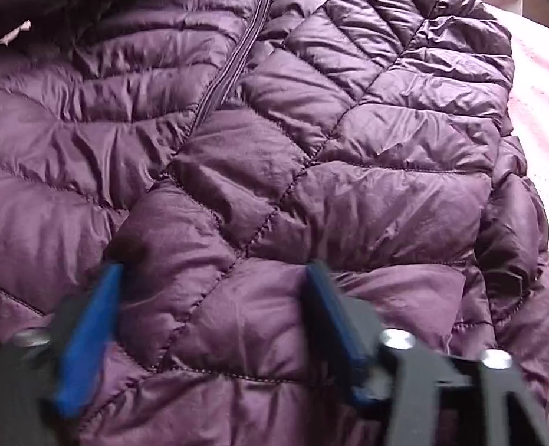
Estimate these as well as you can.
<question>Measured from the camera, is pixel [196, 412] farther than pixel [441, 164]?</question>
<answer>no</answer>
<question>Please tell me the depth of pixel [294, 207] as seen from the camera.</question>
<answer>0.130 metres</answer>
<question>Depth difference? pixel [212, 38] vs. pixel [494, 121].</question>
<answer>0.033 metres</answer>
